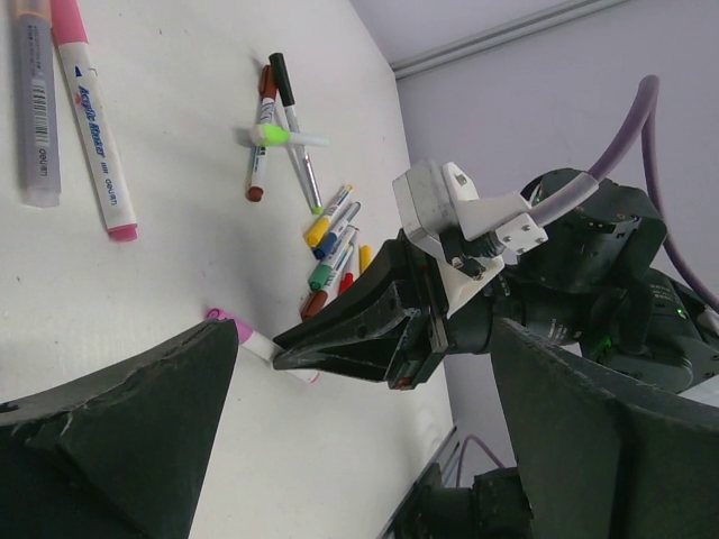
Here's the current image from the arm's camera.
which closer to hand, the pink cap at (69, 30) or the pen at (30, 92)	The pen.
